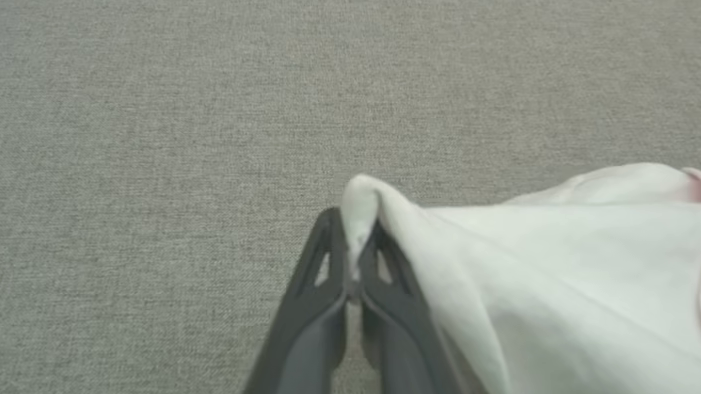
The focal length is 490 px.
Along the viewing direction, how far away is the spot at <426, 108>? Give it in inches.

8.9 inches

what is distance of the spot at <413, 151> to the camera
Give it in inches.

8.3 inches

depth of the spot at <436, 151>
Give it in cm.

21.2 centimeters

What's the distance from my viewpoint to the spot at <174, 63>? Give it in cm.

23.3 centimeters

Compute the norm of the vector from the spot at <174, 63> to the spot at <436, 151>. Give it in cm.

13.3 centimeters

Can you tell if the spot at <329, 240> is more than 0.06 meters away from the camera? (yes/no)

yes

